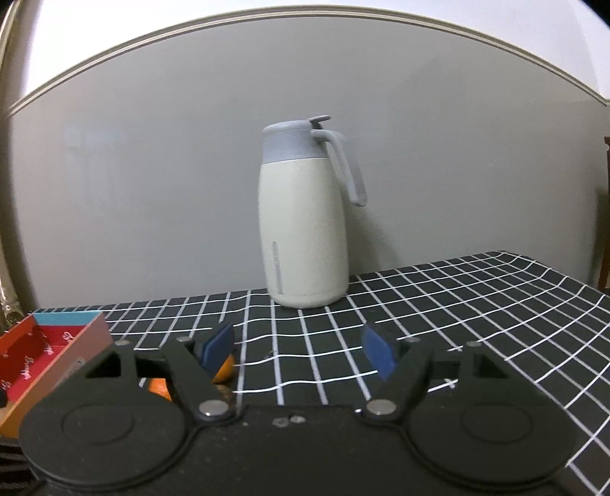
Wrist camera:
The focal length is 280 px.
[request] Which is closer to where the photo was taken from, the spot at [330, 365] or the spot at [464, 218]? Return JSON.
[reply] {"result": "spot at [330, 365]"}
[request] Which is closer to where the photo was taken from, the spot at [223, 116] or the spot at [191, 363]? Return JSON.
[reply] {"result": "spot at [191, 363]"}
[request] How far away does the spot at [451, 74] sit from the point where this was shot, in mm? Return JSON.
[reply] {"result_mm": 446}
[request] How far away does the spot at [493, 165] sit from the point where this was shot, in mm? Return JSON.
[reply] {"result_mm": 501}
